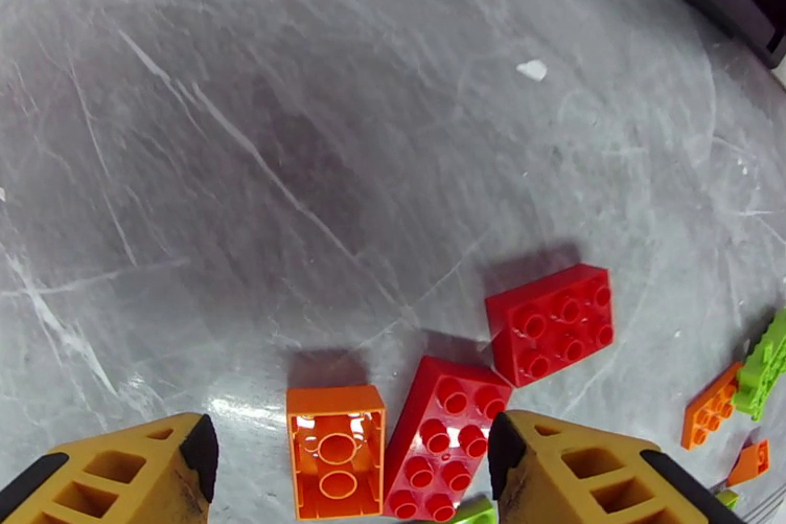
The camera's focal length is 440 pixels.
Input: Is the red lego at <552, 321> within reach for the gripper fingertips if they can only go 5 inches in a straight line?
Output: Yes
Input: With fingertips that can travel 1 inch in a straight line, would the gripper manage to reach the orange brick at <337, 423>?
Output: No
